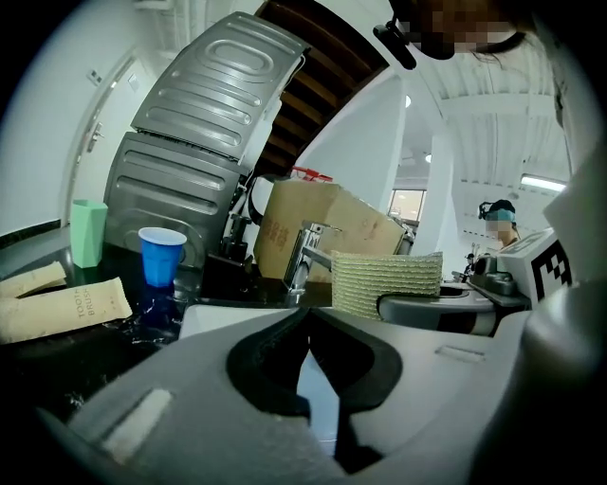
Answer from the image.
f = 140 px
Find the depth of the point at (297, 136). Depth: 62.3 in.
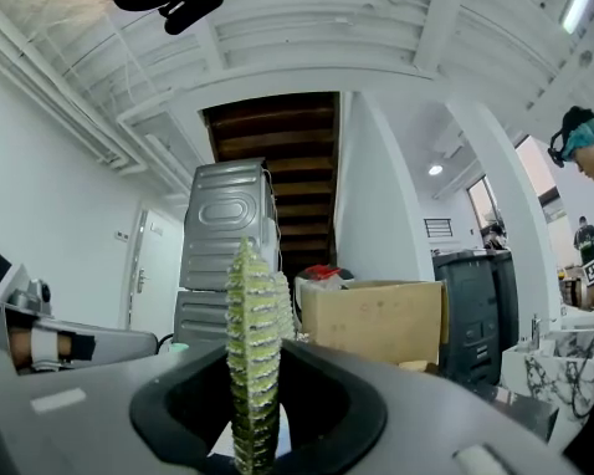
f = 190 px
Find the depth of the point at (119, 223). Depth: 65.8 in.
